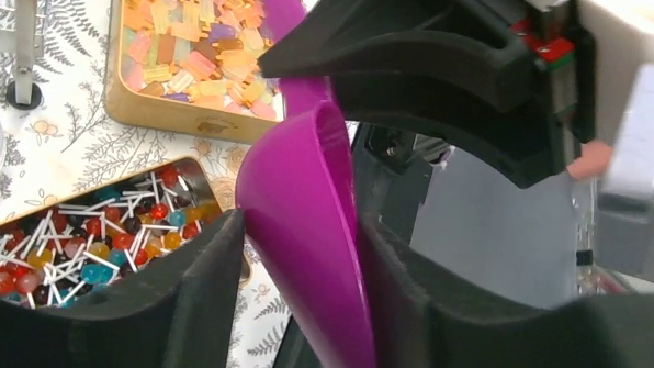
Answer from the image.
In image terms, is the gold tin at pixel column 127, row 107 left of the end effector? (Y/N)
Y
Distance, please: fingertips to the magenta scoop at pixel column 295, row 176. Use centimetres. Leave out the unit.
2.6
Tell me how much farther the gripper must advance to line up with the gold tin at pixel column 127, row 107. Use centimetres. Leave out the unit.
17.9
